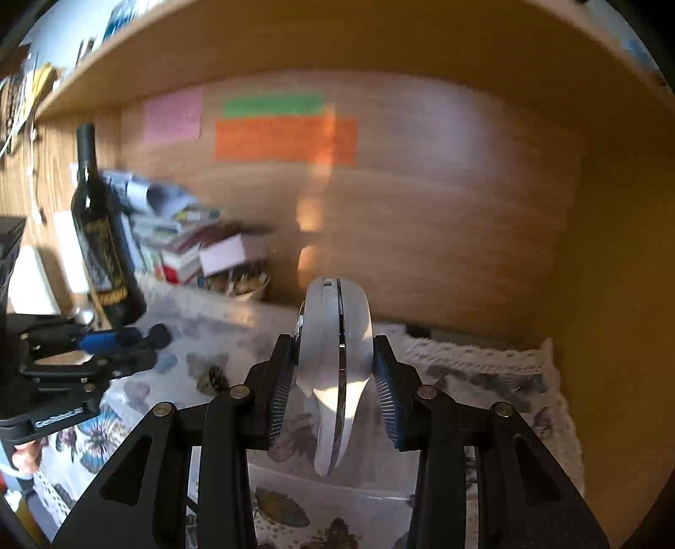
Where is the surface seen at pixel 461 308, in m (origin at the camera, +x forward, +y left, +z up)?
(0.346, -0.189, -0.040)

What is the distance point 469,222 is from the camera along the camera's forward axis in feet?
0.946

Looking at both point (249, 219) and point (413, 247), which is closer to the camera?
point (413, 247)

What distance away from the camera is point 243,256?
1.013 feet

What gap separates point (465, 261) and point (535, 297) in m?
0.135

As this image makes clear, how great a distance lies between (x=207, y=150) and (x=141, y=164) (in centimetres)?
17.1

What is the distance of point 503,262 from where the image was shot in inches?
11.67

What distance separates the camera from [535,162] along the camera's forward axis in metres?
0.222

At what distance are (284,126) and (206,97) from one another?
0.141 metres

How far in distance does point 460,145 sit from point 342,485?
1.189ft

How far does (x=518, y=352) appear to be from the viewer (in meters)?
0.273

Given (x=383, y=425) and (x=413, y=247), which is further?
(x=413, y=247)

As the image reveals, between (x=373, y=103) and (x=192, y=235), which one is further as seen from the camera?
(x=192, y=235)

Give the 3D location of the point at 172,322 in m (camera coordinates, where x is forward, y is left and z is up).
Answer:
(0.297, 0.211, -0.055)

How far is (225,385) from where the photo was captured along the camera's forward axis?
8.62 inches

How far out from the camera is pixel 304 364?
4.38 inches

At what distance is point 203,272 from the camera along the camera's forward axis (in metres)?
0.328

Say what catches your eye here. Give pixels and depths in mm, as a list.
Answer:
- white handheld massager (333, 338): 112 mm
